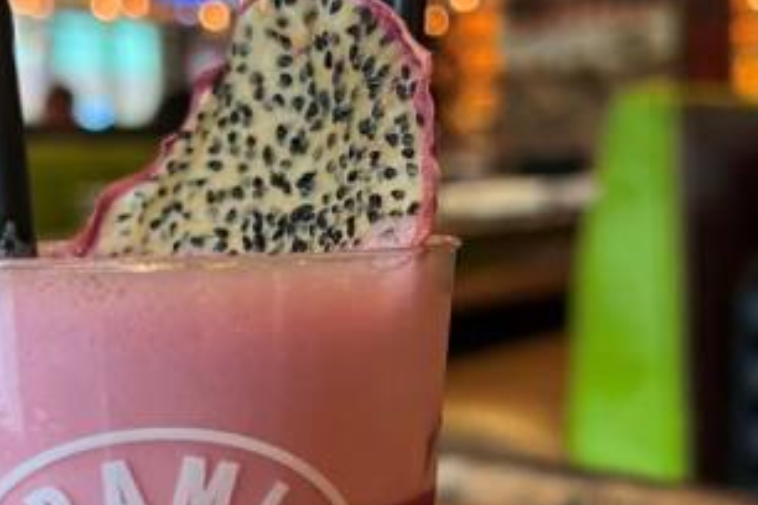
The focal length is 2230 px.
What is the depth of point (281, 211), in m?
0.339
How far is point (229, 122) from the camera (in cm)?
34.9
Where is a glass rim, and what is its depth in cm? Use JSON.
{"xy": [142, 258], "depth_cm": 29.2}
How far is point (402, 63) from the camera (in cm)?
32.6
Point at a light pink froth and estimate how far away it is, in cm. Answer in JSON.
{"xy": [152, 367], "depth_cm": 29.1}
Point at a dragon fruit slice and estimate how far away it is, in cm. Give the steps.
Location: (291, 137)
Edge pixels: (102, 256), (417, 45)
Size in the image = sqrt((417 - 102)**2 + (256 - 45)**2) = 379 px
Real size ~ 5.8 cm
Distance from the camera = focal length * real size / size in the image = 2230 * 5.8 / 379 = 34.1 cm
